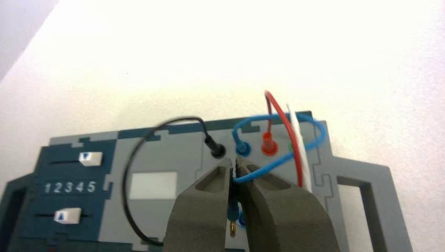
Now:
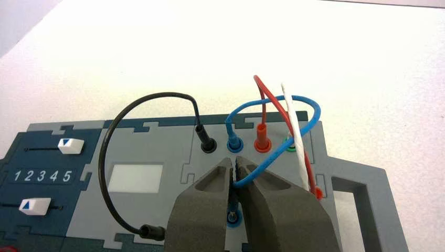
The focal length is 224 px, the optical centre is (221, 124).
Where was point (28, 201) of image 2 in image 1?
[61, 213]
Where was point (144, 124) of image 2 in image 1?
[155, 133]
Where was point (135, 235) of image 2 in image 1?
[158, 239]
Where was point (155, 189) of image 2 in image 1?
[172, 195]
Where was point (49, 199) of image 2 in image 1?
[79, 209]
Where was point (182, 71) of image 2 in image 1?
[186, 68]
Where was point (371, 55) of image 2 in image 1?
[378, 37]
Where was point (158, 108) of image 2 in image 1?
[166, 108]
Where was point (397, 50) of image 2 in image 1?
[406, 29]
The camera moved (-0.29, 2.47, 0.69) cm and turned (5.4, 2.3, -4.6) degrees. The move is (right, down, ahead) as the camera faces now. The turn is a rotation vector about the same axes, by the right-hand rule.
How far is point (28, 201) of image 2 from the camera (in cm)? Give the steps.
In image 1: (61, 213)
Lens distortion: small
Corrected for the turn = (61, 213) rotated by (-5.4, -2.3, 4.6) degrees = (32, 227)
Shift in y = 227 - 201 = 26 px
Pixels from centre = 227 - 124 = 103 px
Depth = (focal length * move down - pixels from centre * move ahead) / shift = (224 * 2.47 - 103 * 0.69) / 26 = (553.28 - 71.07) / 26 = 482.21 / 26 = 18.5 cm
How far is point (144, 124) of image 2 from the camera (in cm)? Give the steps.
In image 1: (155, 133)
Lens distortion: small
Corrected for the turn = (155, 133) rotated by (-5.4, -2.3, 4.6) degrees = (143, 149)
Shift in y = 149 - 124 = 25 px
Pixels from centre = 149 - 124 = 25 px
Depth = (focal length * move down - pixels from centre * move ahead) / shift = (224 * 2.47 - 25 * 0.69) / 25 = (553.28 - 17.25) / 25 = 536.03 / 25 = 21.4 cm
